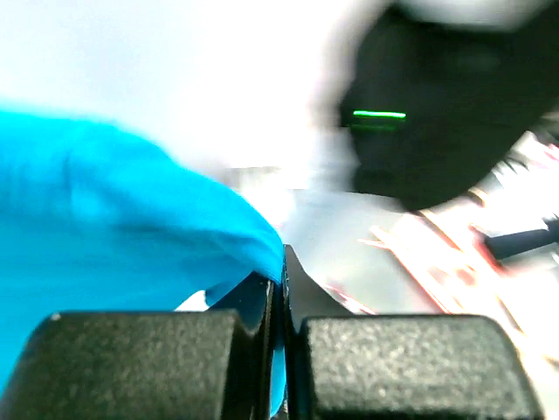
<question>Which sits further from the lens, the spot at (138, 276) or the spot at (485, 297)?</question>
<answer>The spot at (485, 297)</answer>
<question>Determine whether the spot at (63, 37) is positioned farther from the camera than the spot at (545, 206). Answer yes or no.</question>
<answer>No</answer>
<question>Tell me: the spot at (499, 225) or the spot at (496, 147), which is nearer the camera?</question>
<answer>The spot at (496, 147)</answer>
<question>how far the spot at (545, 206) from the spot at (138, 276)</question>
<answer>27.5 inches</answer>
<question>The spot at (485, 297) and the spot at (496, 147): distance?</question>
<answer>16.9 inches</answer>
